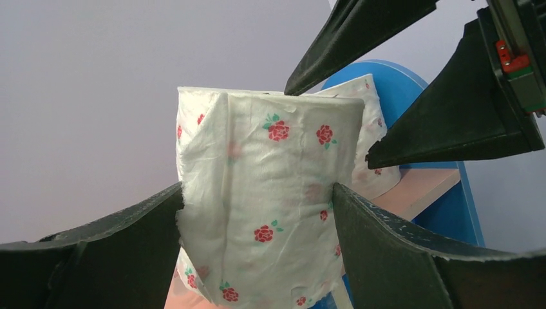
If I'm looking through this camera, how far away is the rose-printed paper towel roll seen at (270, 194)?
A: 36.9 cm B: 22.1 cm C: 61.5 cm D: 13.3 cm
Answer:
D
Could you check if the point at (504, 186) is closer to the camera than 20 cm?
A: No B: Yes
Answer:
A
Tell me how far into the scene the point at (270, 147) sits, measured from the camera.
A: 27.9 cm B: 12.9 cm
Answer:
B
What's the as-the-crow-flies distance from the rose-printed paper towel roll seen at (270, 194) to the point at (401, 141)?
A: 20.1 cm B: 43.6 cm C: 4.3 cm D: 9.2 cm
Answer:
D
Which one's nearer, the point at (165, 135) or the point at (469, 56)?
A: the point at (469, 56) B: the point at (165, 135)
Answer:
A
Checking: how far is the point at (207, 148) from my camera right now?
A: 12.5 cm B: 6.2 cm
Answer:
A
Say whether the point at (401, 141) is located less than 20 cm from the camera that shot this.
A: No B: Yes
Answer:
B
